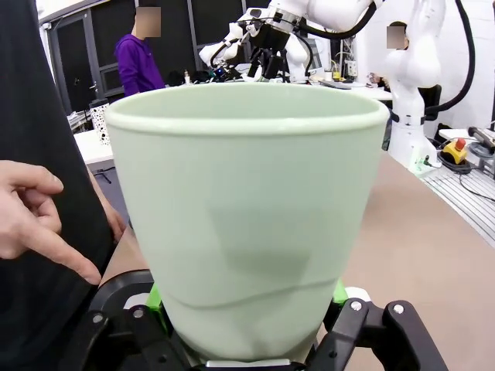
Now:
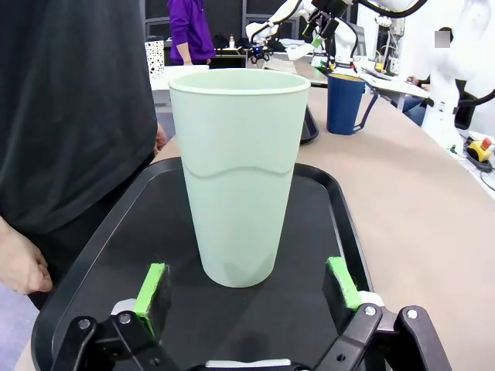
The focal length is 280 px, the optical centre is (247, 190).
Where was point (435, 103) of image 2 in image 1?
[401, 118]
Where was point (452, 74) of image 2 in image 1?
[414, 83]
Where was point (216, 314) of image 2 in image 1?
out of view
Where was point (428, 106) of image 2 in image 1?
[394, 122]
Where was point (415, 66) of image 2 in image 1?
[373, 65]
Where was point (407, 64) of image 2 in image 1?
[364, 64]
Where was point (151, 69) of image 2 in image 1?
[102, 135]
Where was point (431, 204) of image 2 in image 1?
[408, 272]
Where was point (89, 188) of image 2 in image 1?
[50, 318]
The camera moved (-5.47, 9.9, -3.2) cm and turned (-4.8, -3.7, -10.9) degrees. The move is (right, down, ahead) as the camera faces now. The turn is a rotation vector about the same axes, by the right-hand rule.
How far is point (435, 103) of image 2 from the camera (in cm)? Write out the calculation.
In image 1: (401, 118)
Lens distortion: too large to triangulate
Estimated depth ≈ 75.3 cm
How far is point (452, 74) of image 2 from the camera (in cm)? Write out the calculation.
In image 1: (414, 83)
Lens distortion: too large to triangulate
Estimated depth ≈ 66.1 cm
